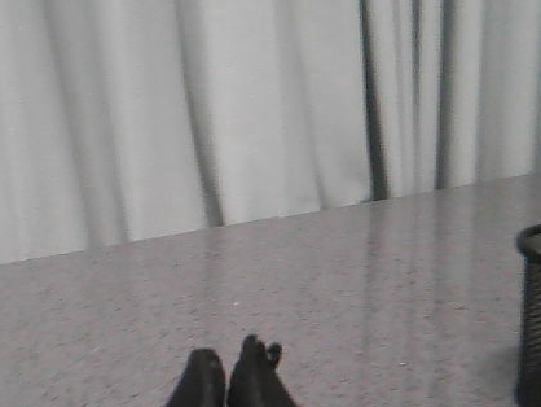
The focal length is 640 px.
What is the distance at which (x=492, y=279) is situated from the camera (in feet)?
1.831

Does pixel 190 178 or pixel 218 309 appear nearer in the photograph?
pixel 218 309

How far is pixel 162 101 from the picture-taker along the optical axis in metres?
0.638

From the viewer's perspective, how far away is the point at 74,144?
607 mm

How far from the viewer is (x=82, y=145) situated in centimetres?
61.9

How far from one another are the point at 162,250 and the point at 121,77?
0.563ft

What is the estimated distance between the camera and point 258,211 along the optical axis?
28.54 inches

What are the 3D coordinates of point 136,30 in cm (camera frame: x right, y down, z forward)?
(-12.8, -16.5, 60.6)

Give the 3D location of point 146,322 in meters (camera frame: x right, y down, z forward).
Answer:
(-0.093, 0.090, 0.476)

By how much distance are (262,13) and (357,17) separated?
0.463 feet

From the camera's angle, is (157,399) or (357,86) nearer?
(157,399)

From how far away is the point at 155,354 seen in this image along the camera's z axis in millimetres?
429

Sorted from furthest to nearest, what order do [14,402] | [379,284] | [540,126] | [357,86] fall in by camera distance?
[540,126], [357,86], [379,284], [14,402]

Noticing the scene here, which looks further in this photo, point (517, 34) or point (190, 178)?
point (517, 34)

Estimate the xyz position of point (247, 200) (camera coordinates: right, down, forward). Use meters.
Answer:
(-0.026, -0.004, 0.717)

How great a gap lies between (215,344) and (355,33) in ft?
1.478

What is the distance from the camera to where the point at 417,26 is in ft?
2.576

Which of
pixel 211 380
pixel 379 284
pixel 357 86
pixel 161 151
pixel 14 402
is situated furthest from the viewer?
pixel 357 86

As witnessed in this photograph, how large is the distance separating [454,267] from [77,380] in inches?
13.65

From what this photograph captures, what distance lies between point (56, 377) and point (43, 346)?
0.151 ft

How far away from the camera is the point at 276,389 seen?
0.095m

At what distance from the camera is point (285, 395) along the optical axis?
0.094 m

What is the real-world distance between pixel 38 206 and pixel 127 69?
0.510ft
